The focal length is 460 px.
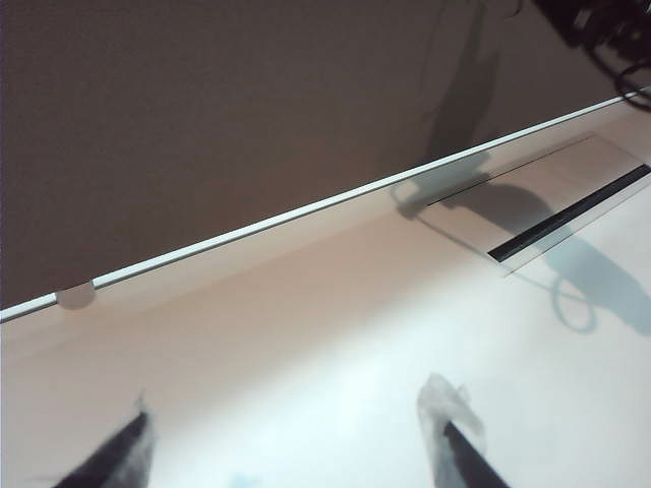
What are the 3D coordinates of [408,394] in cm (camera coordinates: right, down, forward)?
(5.0, 10.0, 31.0)

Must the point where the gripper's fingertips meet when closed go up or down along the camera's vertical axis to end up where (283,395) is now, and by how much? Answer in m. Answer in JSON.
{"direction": "down", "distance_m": 0.057}

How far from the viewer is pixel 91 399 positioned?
269mm

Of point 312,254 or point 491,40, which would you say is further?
point 491,40

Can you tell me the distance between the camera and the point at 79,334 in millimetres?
297

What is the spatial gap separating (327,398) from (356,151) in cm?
20.6

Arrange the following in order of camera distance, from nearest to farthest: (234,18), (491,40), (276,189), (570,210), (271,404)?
(234,18) < (271,404) < (276,189) < (491,40) < (570,210)

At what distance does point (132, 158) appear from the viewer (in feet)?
0.864

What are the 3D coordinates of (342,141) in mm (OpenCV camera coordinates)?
(7, -84, 375)

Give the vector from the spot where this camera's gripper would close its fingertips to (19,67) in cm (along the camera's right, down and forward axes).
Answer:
(-12.6, -11.5, 10.4)

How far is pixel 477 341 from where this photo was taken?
35.5 cm

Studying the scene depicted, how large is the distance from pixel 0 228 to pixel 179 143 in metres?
0.103

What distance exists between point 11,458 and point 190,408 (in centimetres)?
9.1

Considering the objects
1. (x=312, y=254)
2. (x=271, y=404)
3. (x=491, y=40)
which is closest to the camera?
(x=271, y=404)

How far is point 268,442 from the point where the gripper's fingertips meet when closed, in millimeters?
193

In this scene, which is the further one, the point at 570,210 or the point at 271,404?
the point at 570,210

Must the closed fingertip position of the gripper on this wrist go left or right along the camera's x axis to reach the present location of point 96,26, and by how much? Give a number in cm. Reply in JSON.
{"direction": "left", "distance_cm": 9.8}

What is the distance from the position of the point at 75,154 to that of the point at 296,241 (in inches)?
7.60

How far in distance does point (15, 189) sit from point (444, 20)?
311 mm

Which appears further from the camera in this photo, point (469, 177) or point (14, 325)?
point (469, 177)

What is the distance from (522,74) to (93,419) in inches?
19.64

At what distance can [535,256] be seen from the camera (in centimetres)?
44.4

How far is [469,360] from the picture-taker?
34.0 centimetres

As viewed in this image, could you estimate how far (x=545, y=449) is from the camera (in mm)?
299

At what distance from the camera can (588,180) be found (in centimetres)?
57.3

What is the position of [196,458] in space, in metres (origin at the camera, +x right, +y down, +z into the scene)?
(-0.076, 0.117, 0.256)

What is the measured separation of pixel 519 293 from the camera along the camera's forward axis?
40.2cm
